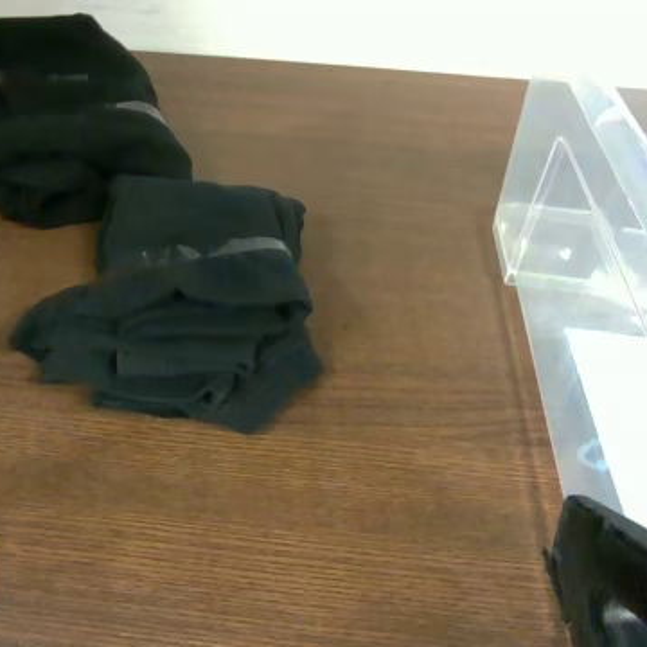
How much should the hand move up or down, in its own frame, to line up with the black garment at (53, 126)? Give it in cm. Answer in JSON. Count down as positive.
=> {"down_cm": -2.6}
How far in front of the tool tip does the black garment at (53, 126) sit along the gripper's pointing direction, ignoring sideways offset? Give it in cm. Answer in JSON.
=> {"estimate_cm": 29.6}
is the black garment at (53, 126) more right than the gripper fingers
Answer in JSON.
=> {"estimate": false}
